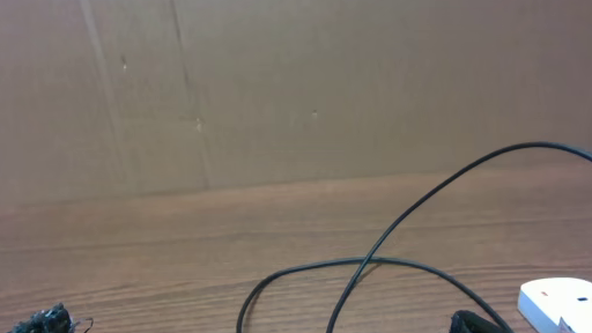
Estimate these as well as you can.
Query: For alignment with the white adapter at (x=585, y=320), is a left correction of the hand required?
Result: no
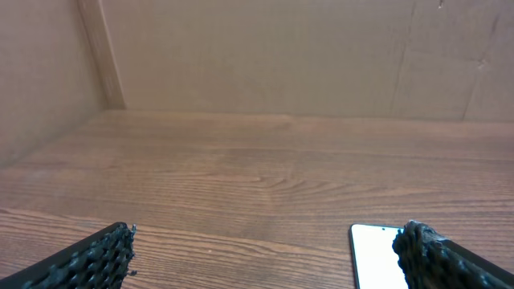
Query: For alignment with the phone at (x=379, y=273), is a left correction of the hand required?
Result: no
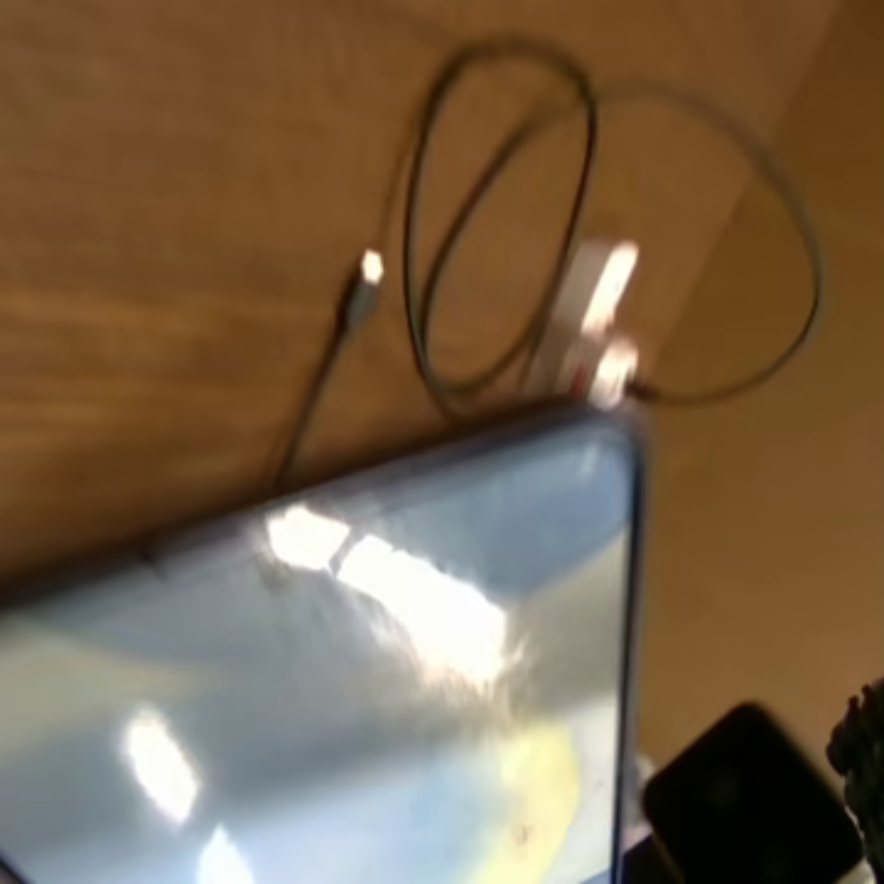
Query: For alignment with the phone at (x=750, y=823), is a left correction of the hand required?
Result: no
